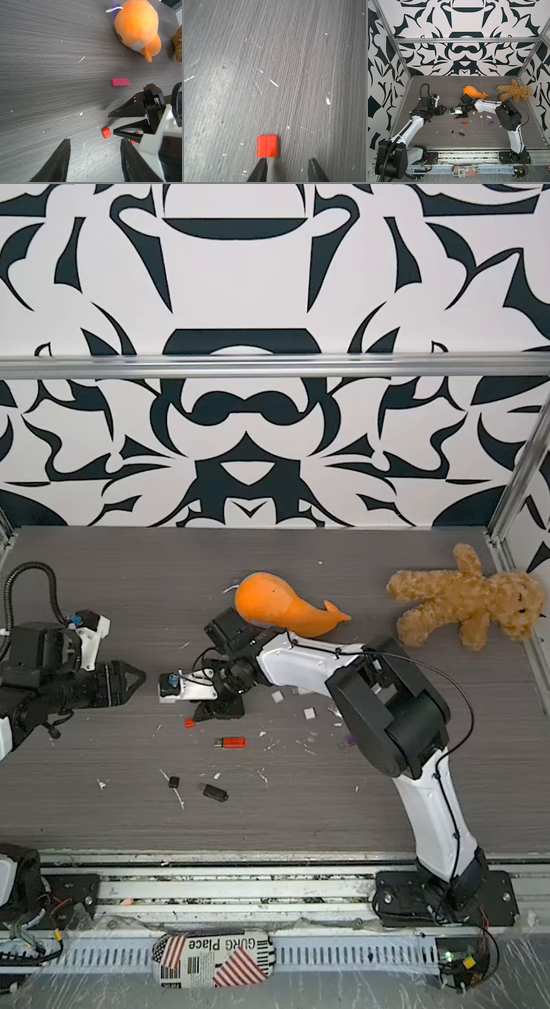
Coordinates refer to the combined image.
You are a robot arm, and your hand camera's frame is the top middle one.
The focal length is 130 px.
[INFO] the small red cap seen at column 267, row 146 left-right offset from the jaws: Left 21 millimetres.
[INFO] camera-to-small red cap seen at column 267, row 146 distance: 110 millimetres.
